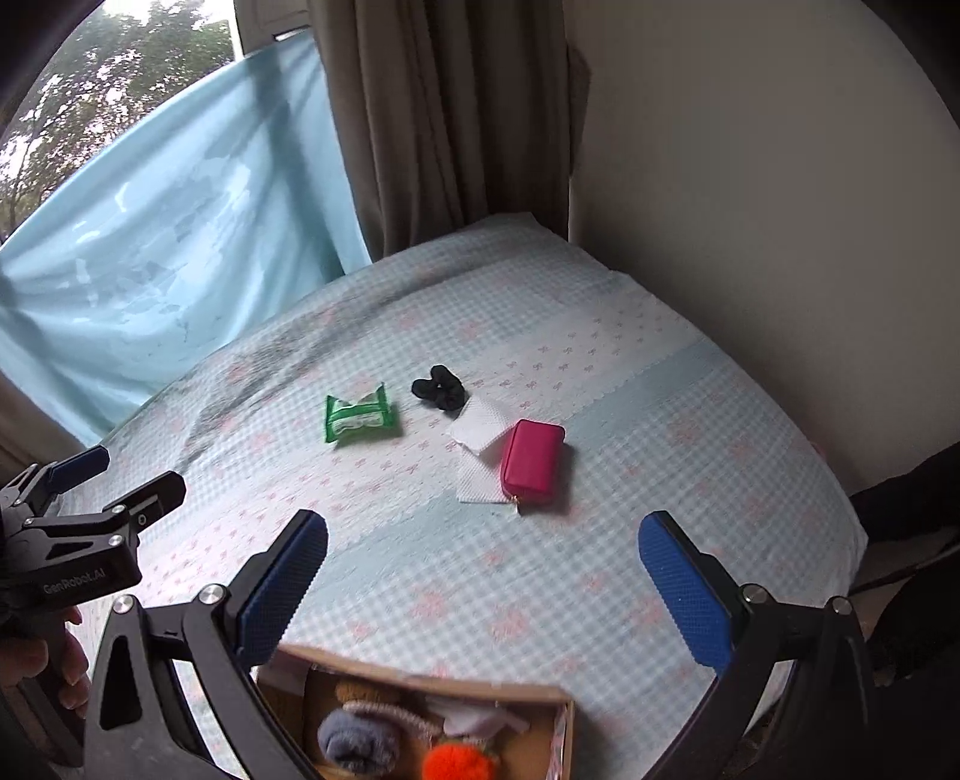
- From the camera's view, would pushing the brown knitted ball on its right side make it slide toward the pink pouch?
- No.
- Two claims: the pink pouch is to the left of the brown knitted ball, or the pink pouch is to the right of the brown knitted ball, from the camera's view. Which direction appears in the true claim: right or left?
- Right.
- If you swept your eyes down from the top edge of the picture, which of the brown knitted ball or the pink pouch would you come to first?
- The pink pouch.
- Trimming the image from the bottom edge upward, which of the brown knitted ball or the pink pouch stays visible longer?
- The pink pouch.
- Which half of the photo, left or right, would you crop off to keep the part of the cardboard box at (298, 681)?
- Right.
